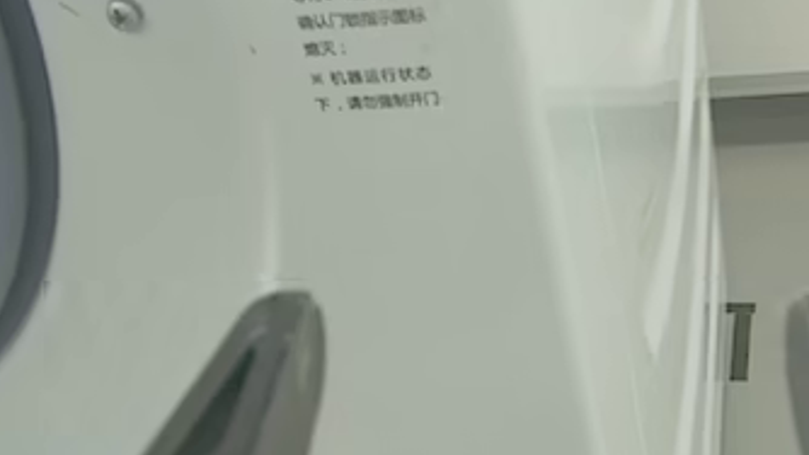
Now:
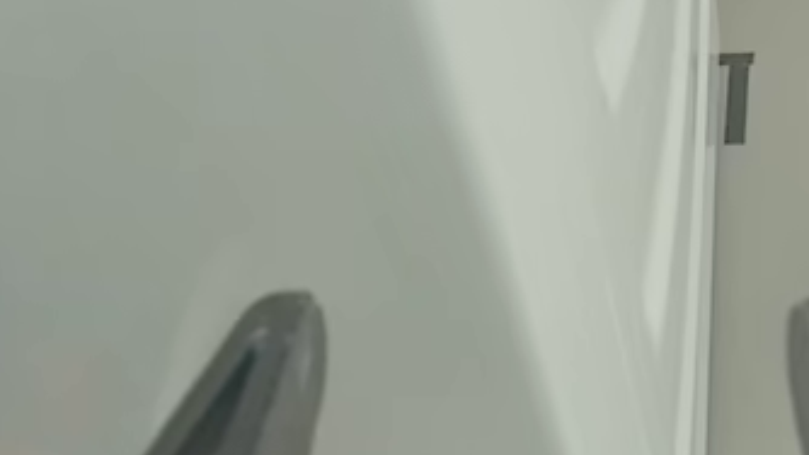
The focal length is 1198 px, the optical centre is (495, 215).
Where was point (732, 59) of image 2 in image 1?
[737, 308]
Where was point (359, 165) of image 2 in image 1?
[512, 393]
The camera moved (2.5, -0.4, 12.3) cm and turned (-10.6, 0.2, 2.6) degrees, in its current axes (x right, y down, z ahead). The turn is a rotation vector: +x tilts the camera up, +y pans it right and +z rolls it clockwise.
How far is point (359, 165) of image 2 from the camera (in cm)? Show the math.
Same point in image 1: (512, 393)
Lens distortion: small
With the camera's turn undone = (512, 393) rotated by (10.6, -0.2, -2.6) degrees = (511, 169)
Shift in x = 511 - 359 = 152 px
Pixels from centre = 511 - 495 = 16 px
Depth = (focal length * move right - pixels from centre * move ahead) / shift = (1198 * 2.5 - 16 * 12.3) / 152 = (2995 - 196.8) / 152 = 2798.2 / 152 = 18.4 cm
